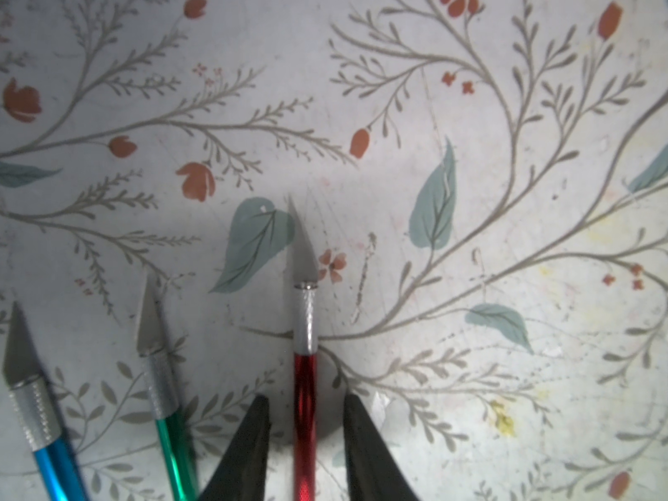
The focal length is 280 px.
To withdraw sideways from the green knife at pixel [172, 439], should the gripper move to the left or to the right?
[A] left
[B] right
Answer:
[B]
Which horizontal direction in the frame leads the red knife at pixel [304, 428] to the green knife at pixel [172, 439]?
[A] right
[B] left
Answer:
[B]
